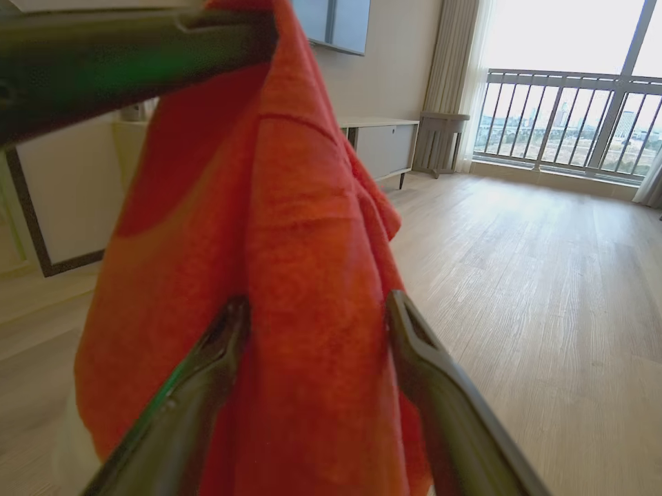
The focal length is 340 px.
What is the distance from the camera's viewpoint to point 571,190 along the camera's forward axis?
308.3 cm

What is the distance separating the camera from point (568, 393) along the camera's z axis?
86.1 centimetres

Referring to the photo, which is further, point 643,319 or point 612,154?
point 612,154

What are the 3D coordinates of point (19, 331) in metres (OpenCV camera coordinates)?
(-0.886, 0.237, 0.905)

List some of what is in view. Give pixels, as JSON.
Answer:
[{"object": "garment", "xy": [301, 242]}]

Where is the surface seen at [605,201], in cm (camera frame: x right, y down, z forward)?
(220.6, -37.5, 280.0)

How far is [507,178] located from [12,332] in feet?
12.13

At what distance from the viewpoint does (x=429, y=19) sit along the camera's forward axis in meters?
2.91

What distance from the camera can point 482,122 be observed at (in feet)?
11.33

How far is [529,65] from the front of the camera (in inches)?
123.50

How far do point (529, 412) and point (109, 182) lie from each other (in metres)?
1.55

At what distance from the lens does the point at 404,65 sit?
9.022 feet

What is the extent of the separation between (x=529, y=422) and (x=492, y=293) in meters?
0.59

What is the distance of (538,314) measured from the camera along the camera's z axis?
3.879 ft

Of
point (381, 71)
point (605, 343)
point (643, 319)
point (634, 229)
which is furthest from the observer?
point (381, 71)

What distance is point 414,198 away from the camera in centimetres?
246.9

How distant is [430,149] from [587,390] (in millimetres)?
2712

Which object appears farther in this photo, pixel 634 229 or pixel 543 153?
pixel 543 153
